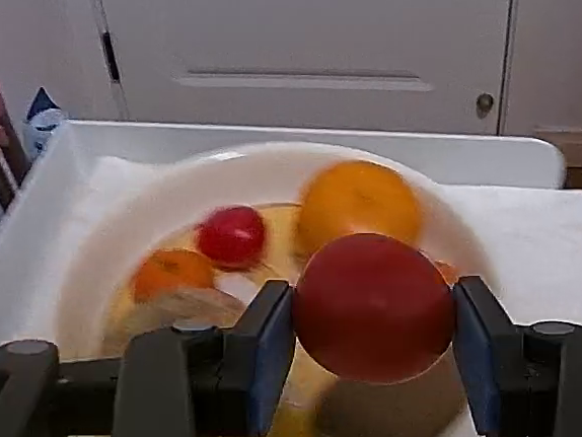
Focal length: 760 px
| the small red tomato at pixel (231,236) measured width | 1.3 in |
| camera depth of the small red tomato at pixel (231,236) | 13.5 in |
